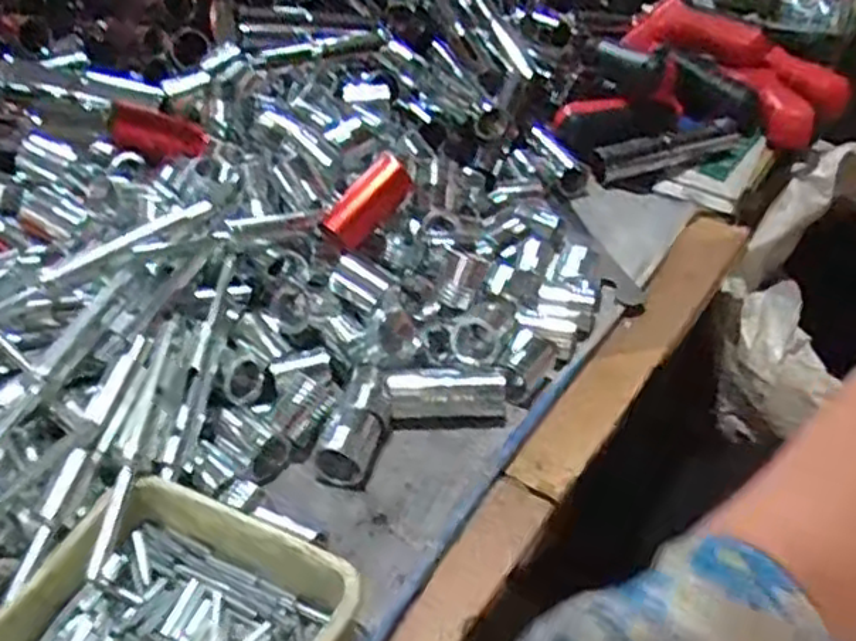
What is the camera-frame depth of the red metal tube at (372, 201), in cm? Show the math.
Edges: (405, 164), (330, 238)
True span parallel to the image plane ~ 6.6 cm
Apparent span = sqrt((405 - 330)**2 + (238 - 164)**2) = 105 px
Focal length ~ 830 px
Depth = focal length * true span / apparent span = 830 * 6.6 / 105 = 52.2 cm
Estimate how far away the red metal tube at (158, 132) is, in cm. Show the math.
Edges: (108, 118), (204, 150)
True span parallel to the image plane ~ 7.0 cm
Apparent span = sqrt((204 - 108)**2 + (150 - 118)**2) = 101 px
Depth = focal length * true span / apparent span = 830 * 7.0 / 101 = 57.5 cm
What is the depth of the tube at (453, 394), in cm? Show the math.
Edges: (388, 395), (506, 392)
True span parallel to the image plane ~ 6.8 cm
Apparent span = sqrt((506 - 388)**2 + (395 - 392)**2) = 118 px
Depth = focal length * true span / apparent span = 830 * 6.8 / 118 = 47.8 cm
